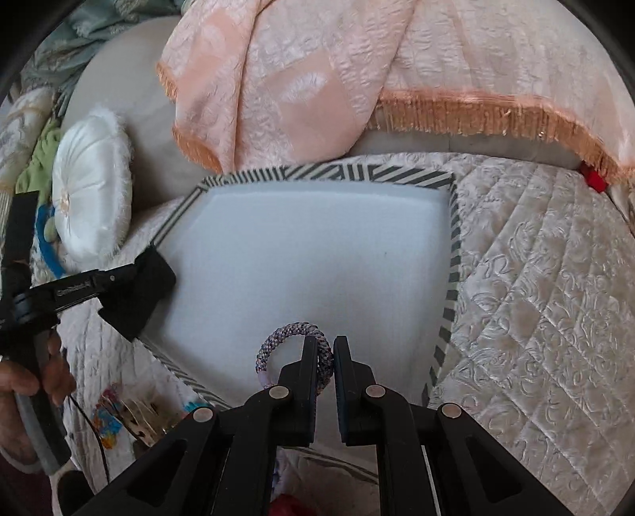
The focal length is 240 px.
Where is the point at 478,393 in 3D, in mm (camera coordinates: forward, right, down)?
(116, 97, 68)

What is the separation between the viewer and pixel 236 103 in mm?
253

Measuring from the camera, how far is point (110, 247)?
0.360 meters

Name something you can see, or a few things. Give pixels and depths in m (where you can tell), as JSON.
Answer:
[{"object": "purple braided bracelet", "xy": [291, 328]}, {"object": "white round cushion", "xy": [92, 198]}, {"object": "peach fringed throw", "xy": [317, 79], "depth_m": 0.210}]

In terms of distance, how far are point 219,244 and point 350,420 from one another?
0.243 meters

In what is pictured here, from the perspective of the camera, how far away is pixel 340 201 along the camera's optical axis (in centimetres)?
23.8

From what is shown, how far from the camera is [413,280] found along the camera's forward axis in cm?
16.9

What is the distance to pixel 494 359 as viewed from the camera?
0.123 meters

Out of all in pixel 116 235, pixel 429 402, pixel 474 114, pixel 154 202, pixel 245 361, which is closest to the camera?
pixel 429 402

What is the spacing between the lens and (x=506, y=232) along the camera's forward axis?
0.169 meters

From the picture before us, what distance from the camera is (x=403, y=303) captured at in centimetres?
16.2

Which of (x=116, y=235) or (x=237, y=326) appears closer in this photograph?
(x=237, y=326)

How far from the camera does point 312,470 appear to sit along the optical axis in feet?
0.381

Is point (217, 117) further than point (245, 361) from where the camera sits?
Yes

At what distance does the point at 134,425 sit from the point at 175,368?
6.8 centimetres

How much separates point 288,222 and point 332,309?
113 millimetres

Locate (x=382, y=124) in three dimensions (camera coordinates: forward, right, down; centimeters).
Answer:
(24.5, 7.6, -19.1)
